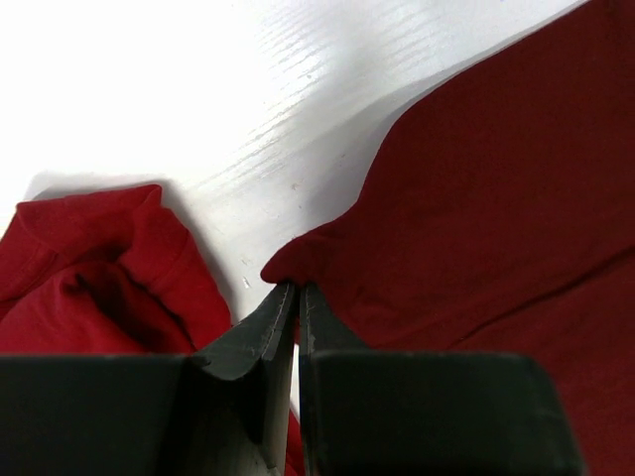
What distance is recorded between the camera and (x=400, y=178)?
0.587 feet

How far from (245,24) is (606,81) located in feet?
0.49

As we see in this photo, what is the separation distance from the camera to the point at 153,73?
16.6 cm

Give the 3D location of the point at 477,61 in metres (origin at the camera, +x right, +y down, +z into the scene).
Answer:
(0.067, -0.074, 0.157)

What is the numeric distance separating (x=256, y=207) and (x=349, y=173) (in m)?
0.05

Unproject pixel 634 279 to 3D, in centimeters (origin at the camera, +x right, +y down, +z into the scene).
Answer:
(16.0, 1.7, 19.1)

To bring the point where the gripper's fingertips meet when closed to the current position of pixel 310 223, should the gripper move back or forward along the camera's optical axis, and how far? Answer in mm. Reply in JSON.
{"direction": "forward", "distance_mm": 42}

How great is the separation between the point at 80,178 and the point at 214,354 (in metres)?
0.16

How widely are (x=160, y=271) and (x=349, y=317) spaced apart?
0.10 meters

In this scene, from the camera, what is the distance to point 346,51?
0.16 m

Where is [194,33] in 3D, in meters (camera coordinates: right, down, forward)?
(-0.049, -0.087, 0.158)

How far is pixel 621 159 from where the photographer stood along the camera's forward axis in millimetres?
168

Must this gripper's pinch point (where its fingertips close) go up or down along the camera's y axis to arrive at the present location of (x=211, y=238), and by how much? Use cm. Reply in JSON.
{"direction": "up", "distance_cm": 2.0}

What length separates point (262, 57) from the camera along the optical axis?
0.16m

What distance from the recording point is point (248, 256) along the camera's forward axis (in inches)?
7.94

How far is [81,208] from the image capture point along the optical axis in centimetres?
17.7

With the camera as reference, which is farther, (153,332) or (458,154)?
(153,332)

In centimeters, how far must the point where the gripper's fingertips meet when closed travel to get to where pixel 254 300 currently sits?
7.1

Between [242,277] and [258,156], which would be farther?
[242,277]

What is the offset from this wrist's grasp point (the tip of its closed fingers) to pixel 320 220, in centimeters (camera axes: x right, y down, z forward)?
(0.9, -2.8, 4.1)

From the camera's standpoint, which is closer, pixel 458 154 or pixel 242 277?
pixel 458 154

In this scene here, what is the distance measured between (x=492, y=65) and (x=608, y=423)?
0.23 metres

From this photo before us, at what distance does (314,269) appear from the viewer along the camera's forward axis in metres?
0.16

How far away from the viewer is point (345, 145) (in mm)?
174

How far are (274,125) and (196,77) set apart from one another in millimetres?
38
